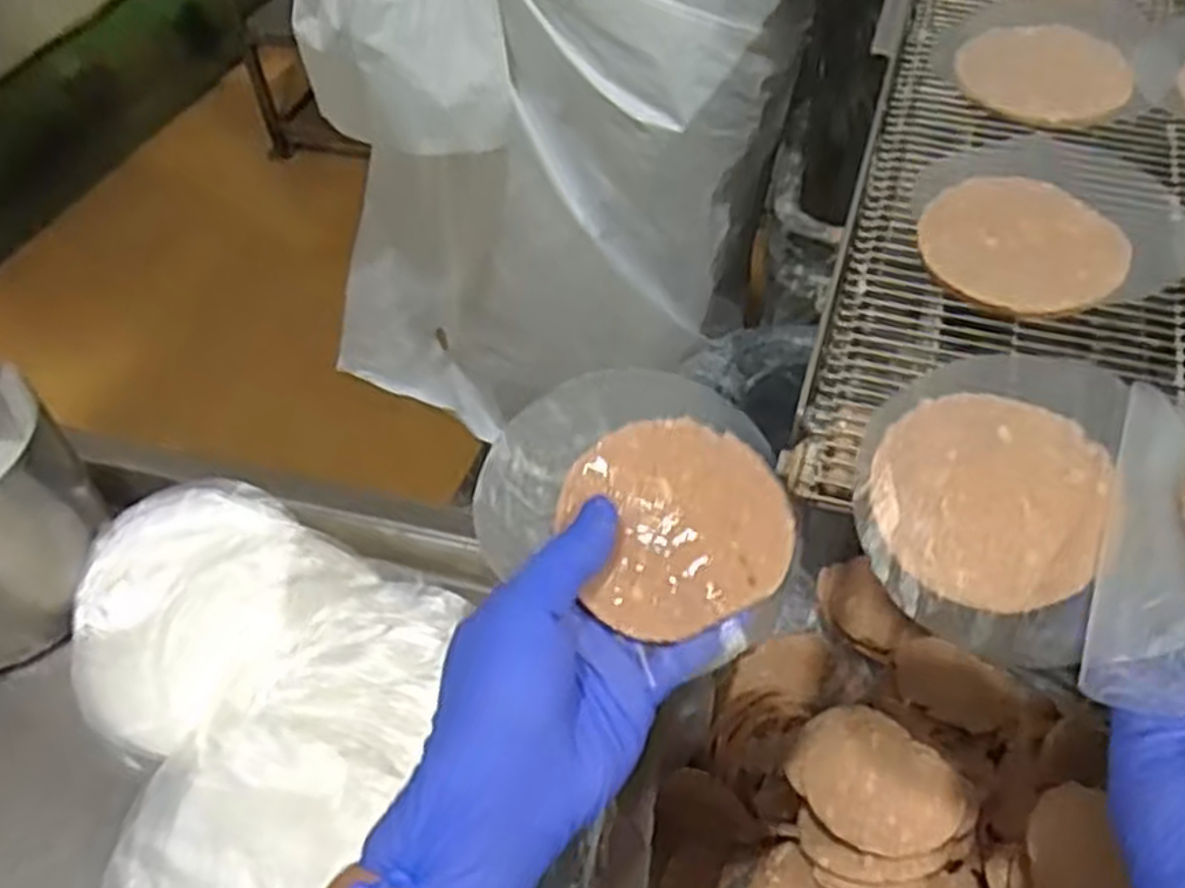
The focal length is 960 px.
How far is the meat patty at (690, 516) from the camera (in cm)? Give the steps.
Opposite edges: (555, 525), (796, 525)
Real size ≈ 8.9 cm
Apparent size = 796 - 555 = 241 px
Depth = focal length * real size / apparent size = 960 * 8.9 / 241 = 35.5 cm
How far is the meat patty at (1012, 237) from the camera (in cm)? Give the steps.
Opposite edges: (922, 211), (1127, 278)
Real size ≈ 9.5 cm
Apparent size = sqrt((1127 - 922)^2 + (278 - 211)^2) = 216 px
Depth = focal length * real size / apparent size = 960 * 9.5 / 216 = 42.2 cm
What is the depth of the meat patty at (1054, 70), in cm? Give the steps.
Opposite edges: (954, 75), (1134, 75)
Real size ≈ 9.3 cm
Apparent size = 1134 - 954 = 180 px
Depth = focal length * real size / apparent size = 960 * 9.3 / 180 = 49.6 cm
